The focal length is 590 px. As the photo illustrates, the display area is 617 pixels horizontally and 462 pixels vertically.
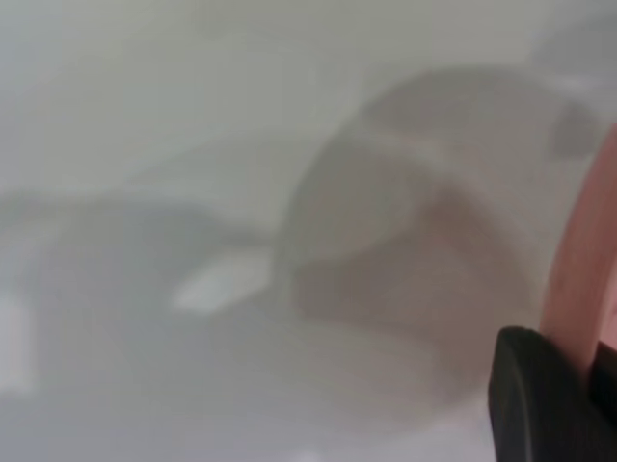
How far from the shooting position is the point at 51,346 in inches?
8.02

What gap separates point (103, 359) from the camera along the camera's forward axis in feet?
0.687

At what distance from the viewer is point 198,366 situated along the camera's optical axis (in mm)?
220

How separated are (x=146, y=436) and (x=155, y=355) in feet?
0.094

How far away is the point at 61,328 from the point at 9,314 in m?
0.017

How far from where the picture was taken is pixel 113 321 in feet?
0.690

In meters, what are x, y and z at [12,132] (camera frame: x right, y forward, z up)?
(-0.102, 0.201, 0.036)

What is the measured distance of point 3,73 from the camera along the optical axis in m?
0.203

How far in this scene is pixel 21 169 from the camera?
202mm

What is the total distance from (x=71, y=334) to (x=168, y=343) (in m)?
0.033

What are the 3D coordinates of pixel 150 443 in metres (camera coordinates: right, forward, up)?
(-0.059, 0.213, -0.074)

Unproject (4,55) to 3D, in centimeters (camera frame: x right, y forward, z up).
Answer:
(-10.5, 20.1, 6.2)

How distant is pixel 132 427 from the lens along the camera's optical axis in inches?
8.33

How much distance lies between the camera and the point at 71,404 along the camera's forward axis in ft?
0.674

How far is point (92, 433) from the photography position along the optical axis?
207 mm
